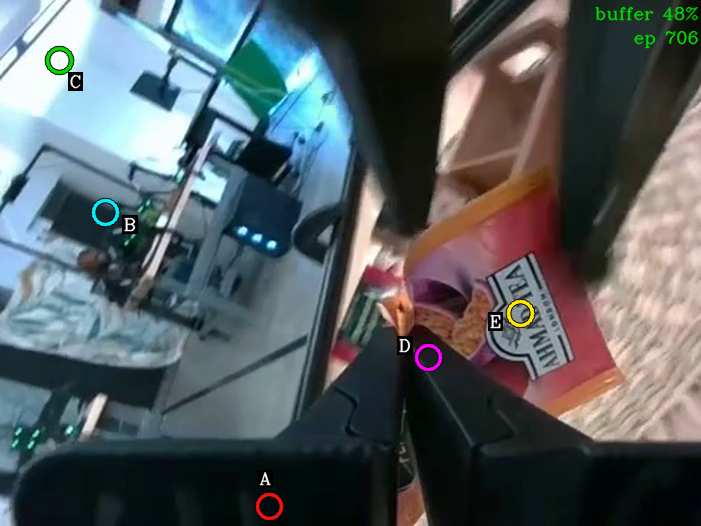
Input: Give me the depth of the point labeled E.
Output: 0.4 ft.
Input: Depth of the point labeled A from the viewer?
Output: 0.1 ft.
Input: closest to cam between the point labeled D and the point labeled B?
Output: The point labeled D.
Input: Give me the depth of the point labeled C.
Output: 12.4 ft.
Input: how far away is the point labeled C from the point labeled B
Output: 4.2 ft.
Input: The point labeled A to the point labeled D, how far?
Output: 0.2 ft.
